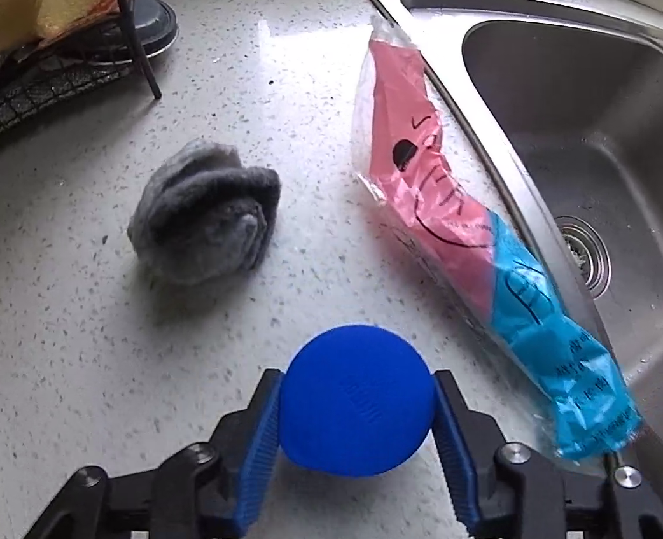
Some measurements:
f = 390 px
- What depth would a depth sensor at the camera report for the speckled counter at 49,295? Give it in mm.
- 147 mm
- How long would a straight line from the blue round cap at 358,400 to pixel 614,223 be? Give it in mm.
- 437 mm
- Let me know the depth of pixel 614,223. Give it in mm.
- 374 mm
- How far into the scene is the blue round cap at 358,400, counting from the camera? Give it in mm.
- 106 mm
- At what distance from the camera does pixel 618,334 appear? Give it in mm.
- 329 mm
- Pixel 303,219 and pixel 350,368: which of them is farther from the lens?
- pixel 303,219
- How far into the scene is pixel 112,453, counting from the camera? Give it in mm.
- 127 mm
- Along the viewing direction, how far away is pixel 609,436? Give it in mm.
- 114 mm
